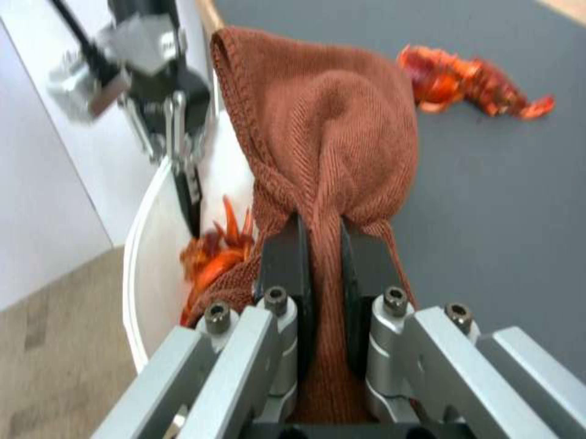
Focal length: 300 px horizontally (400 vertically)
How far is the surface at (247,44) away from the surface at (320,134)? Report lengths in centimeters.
4.8

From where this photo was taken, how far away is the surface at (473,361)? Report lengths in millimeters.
63

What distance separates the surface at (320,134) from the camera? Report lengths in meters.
0.134

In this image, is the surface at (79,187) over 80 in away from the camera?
no

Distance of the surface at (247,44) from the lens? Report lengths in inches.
5.5

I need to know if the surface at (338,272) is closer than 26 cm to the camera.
yes

